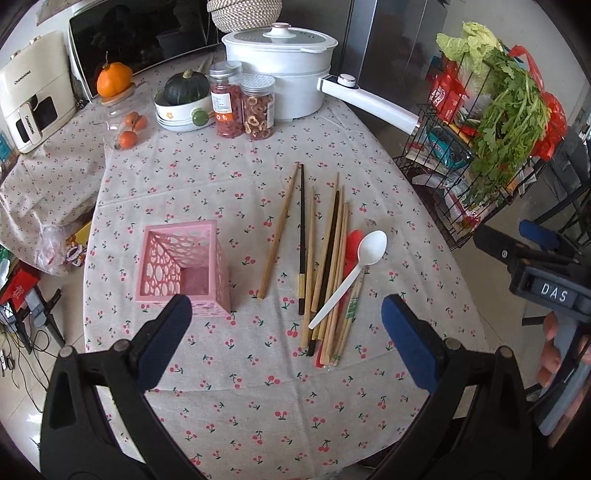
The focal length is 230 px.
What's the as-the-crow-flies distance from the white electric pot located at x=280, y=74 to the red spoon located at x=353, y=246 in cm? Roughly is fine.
32 cm.
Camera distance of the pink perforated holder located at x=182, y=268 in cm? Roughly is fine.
27 cm.
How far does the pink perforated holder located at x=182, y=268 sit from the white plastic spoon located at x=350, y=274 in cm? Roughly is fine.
21 cm.
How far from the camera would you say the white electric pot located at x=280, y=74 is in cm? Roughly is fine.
33 cm.
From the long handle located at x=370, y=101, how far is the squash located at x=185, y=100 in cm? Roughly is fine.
36 cm.
